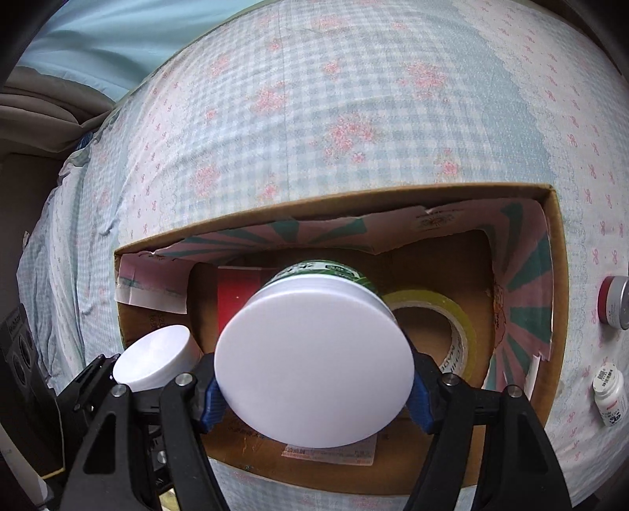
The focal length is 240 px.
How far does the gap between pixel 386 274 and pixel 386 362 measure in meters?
0.116

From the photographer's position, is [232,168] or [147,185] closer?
[232,168]

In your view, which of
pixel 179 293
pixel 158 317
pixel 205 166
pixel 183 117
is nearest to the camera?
pixel 158 317

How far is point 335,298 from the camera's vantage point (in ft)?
0.233

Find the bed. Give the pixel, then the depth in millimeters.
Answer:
(354, 98), 186 millimeters

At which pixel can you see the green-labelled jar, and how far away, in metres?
[314, 353], 0.072 metres

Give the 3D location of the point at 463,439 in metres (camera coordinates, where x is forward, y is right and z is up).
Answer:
(0.045, 0.041, -0.047)

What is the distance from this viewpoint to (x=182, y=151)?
261mm

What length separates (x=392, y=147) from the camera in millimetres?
177

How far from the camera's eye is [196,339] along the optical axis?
0.807 feet

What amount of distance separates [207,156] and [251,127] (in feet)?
0.214

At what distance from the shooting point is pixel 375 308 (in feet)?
0.233

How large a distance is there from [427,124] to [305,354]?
20.4 centimetres

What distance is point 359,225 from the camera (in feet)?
0.379

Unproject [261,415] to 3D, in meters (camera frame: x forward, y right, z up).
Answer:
(0.076, -0.020, -0.054)

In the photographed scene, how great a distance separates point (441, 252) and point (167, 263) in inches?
9.71

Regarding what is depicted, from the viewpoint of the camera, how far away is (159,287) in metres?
0.202

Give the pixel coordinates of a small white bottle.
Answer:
(609, 397)

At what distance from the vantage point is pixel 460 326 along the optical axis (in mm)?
130

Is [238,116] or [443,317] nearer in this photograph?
[443,317]

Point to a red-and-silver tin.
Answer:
(613, 300)
